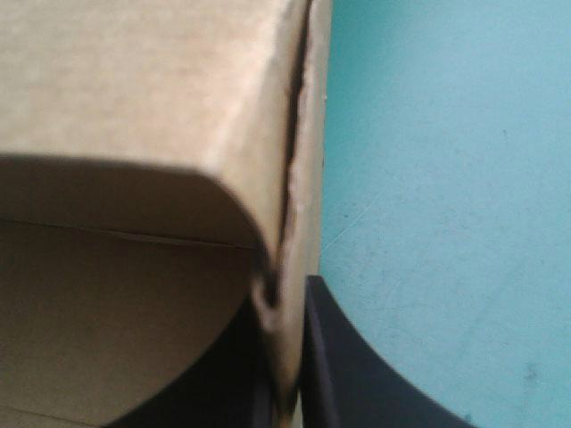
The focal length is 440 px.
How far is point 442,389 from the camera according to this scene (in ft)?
0.672

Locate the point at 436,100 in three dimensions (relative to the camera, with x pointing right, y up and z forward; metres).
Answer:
(0.098, 0.060, 0.286)

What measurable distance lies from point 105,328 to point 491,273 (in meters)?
0.192

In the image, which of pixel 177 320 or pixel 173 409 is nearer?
pixel 173 409

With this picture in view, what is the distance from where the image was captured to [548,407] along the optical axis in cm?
19.7

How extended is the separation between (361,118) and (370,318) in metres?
0.128

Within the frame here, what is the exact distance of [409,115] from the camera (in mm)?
282

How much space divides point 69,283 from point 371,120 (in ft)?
0.639

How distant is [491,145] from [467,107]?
1.22 inches

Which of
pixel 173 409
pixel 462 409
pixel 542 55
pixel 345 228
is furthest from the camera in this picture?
pixel 542 55

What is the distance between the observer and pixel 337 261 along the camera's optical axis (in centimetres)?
23.9

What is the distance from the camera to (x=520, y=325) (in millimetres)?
215

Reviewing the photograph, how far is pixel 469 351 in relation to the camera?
8.33 inches

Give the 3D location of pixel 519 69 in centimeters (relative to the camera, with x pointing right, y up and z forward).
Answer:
(15.5, 8.2, 29.3)

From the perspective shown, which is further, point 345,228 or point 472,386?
point 345,228

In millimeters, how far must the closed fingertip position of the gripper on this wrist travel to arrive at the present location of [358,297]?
114

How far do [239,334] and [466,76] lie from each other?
265mm

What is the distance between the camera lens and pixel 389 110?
28.5 cm

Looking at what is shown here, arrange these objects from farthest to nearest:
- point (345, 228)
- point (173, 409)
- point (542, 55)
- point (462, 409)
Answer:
point (542, 55) → point (345, 228) → point (462, 409) → point (173, 409)

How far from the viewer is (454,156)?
0.868 feet

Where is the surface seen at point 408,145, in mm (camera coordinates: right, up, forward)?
(76, 29, 271)

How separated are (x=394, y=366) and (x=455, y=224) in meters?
0.084

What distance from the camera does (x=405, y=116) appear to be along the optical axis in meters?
0.282

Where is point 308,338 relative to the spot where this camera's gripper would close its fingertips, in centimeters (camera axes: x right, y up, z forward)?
(0.4, 0.2, -3.2)

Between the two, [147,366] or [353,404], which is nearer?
[353,404]

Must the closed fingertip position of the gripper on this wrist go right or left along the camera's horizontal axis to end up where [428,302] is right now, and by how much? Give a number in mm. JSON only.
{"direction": "right", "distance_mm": 72}

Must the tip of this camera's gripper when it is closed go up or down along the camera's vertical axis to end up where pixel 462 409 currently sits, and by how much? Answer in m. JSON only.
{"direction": "down", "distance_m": 0.065}
